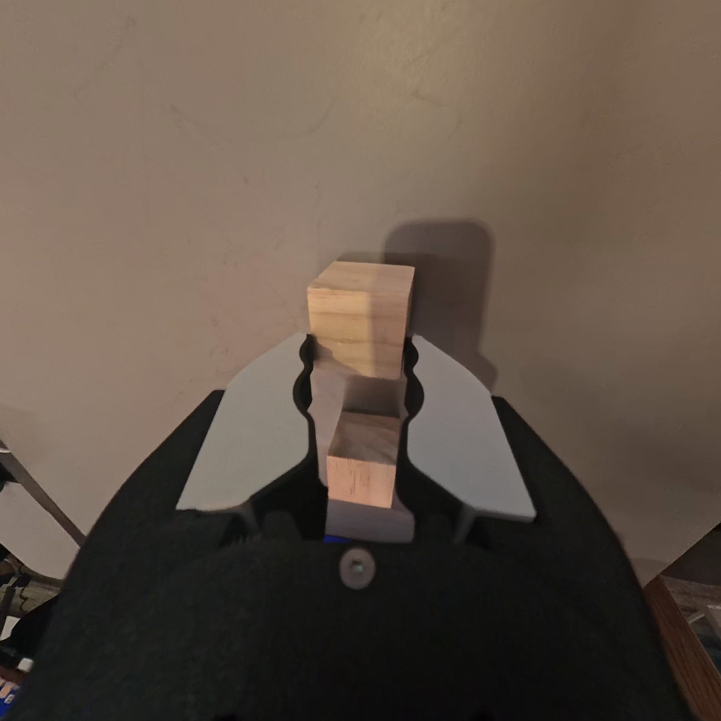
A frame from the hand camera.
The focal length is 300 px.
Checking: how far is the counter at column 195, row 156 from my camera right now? ~13.3cm
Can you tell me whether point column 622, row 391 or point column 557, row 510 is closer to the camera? point column 557, row 510
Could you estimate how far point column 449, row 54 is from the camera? ~10.4cm
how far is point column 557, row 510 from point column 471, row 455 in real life ~1.9cm
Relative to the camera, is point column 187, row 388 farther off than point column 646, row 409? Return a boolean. true
